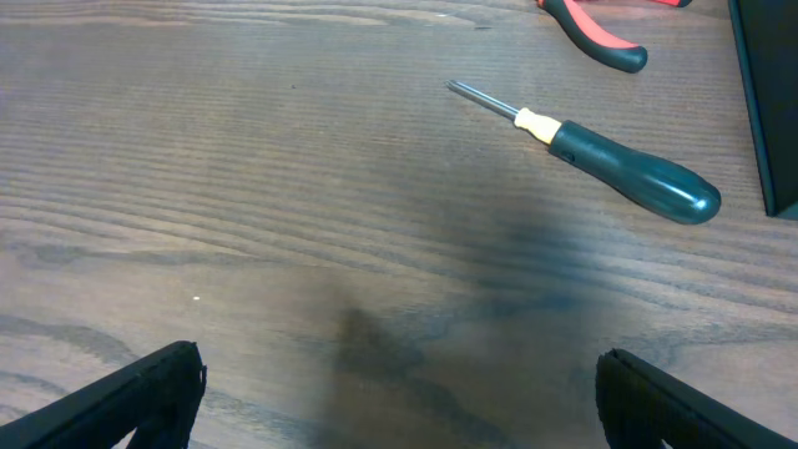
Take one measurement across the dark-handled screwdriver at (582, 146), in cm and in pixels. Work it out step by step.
True size ≈ 15.1 cm
Endpoints: (450, 80), (716, 213)
Size in pixels = sqrt((716 - 450)^2 + (213 - 80)^2) = 297 px
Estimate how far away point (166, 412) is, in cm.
8.3
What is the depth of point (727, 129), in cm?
20.5
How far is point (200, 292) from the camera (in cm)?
20.2
